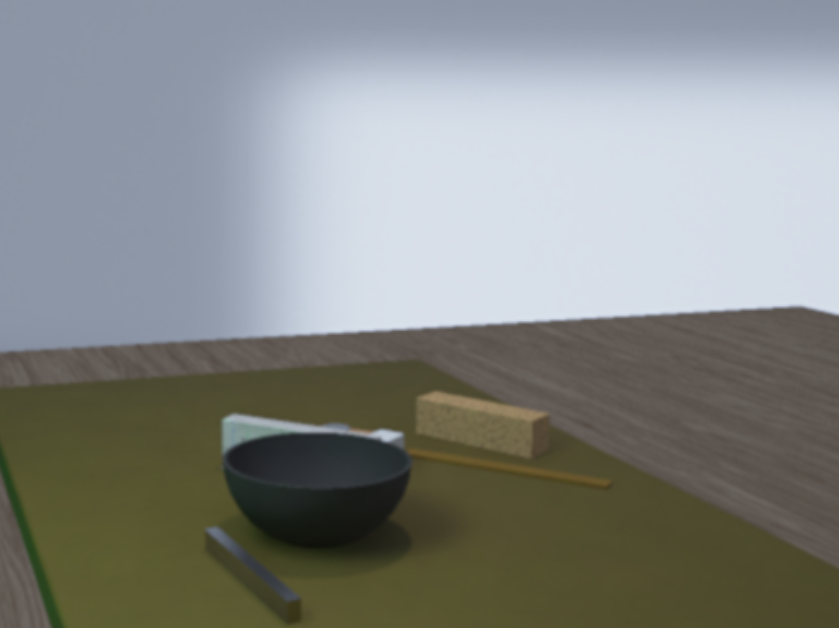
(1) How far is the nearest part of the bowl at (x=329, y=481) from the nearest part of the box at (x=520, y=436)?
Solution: About 20.2 cm.
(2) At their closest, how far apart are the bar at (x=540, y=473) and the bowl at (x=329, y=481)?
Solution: About 14.8 cm.
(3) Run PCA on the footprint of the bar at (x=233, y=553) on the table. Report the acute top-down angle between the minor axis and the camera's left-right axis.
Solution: About 32°.
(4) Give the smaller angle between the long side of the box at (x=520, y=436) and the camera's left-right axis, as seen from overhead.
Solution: About 34°.
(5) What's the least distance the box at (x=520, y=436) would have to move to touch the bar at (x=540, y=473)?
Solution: About 3.4 cm.
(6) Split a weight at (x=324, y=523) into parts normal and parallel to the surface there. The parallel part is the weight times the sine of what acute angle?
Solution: About 61°.
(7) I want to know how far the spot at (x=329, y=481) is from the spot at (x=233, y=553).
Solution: About 14.9 cm.
